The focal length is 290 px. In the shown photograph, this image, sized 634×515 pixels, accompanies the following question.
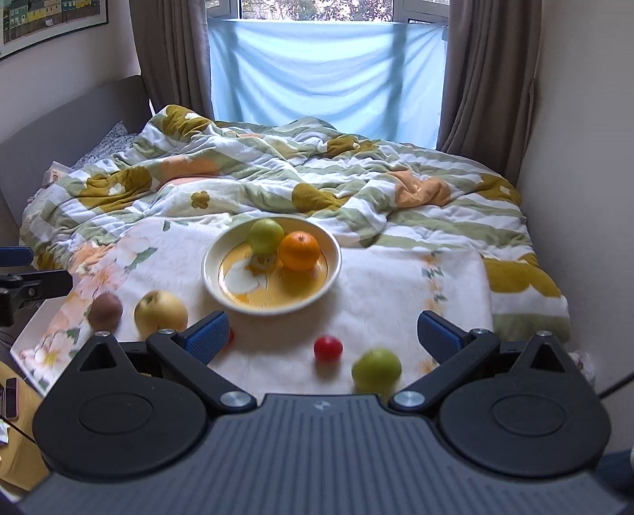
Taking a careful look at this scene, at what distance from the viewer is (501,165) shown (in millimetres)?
1220

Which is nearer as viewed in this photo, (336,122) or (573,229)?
(573,229)

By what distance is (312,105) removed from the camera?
4.792 feet

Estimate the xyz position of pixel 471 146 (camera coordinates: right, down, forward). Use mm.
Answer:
(718, -469, 1224)

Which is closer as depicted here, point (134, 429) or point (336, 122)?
point (134, 429)

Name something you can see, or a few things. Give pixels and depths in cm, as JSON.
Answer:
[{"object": "orange", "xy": [299, 250], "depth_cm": 39.1}, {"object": "yellow pear-like fruit", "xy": [161, 313], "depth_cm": 29.8}, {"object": "brown kiwi", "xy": [104, 311], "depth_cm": 31.5}, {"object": "cream bowl", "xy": [214, 285], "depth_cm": 37.0}, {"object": "green apple", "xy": [266, 235], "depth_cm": 41.6}]

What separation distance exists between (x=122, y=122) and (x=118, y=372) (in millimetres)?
1727

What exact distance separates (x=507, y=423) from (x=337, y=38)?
157.5cm

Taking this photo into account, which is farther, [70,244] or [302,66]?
[302,66]

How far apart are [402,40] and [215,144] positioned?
100.6 centimetres

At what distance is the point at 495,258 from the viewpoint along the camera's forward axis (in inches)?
27.19

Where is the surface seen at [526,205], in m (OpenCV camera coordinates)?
(0.876, -0.171, 1.035)

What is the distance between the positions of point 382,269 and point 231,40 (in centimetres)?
156.9

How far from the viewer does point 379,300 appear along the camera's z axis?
0.386m

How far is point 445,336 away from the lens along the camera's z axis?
104 mm

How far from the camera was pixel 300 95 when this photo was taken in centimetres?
144.2

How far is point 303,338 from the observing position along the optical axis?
341 millimetres

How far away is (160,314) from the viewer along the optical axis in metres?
0.297
